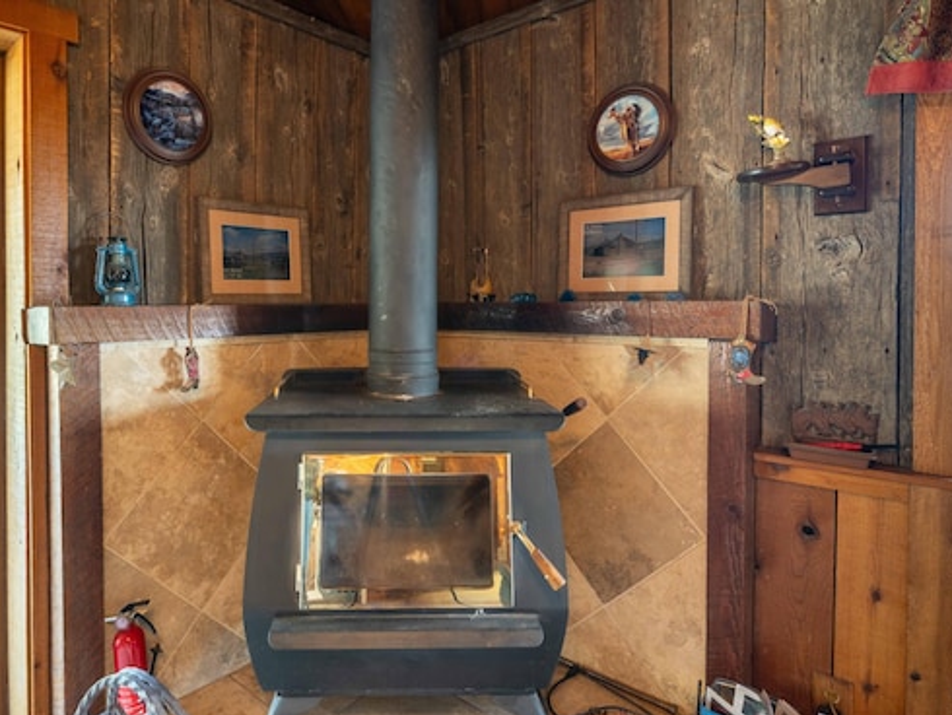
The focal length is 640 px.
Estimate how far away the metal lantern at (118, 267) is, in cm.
165.2
